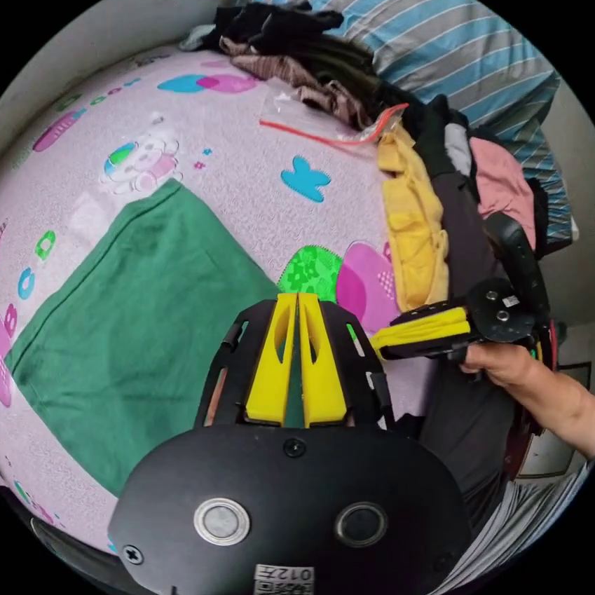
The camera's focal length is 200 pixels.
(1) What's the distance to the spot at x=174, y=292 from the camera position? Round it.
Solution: about 7in
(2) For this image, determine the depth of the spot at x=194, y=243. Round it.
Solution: about 8in
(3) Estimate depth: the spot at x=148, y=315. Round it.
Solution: about 7in
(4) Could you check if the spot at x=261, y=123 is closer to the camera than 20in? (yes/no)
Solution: yes
